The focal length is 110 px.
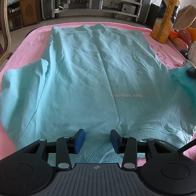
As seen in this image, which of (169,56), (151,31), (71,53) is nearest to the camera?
(71,53)

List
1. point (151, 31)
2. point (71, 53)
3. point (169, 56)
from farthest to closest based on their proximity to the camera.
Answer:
point (151, 31) → point (169, 56) → point (71, 53)

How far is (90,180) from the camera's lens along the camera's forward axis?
0.046 metres

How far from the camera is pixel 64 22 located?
5.054ft

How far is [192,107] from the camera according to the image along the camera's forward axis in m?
0.204

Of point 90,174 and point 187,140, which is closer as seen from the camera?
point 90,174

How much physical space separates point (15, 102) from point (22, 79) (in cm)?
5.3

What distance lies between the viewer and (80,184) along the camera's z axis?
0.043 meters

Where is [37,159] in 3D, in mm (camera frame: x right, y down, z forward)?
(-39, 39, 57)

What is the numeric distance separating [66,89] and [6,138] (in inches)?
5.58

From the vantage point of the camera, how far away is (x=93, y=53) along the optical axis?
279mm

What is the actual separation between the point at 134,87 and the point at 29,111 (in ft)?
0.660

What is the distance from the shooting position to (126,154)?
0.232 ft

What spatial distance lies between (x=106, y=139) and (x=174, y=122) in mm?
140

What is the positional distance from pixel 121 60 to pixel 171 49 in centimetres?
32.7

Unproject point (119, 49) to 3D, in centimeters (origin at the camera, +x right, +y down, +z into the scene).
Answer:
(6.4, -14.2, 30.5)

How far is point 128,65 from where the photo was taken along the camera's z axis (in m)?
0.264

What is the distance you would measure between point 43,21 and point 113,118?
94.51 inches

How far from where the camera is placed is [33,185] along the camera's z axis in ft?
0.118

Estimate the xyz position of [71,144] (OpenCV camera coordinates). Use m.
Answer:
(-0.024, 0.042, 0.095)

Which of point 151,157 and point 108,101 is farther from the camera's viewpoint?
point 108,101

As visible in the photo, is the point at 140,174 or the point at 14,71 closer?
the point at 140,174

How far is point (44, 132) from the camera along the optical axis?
0.487ft
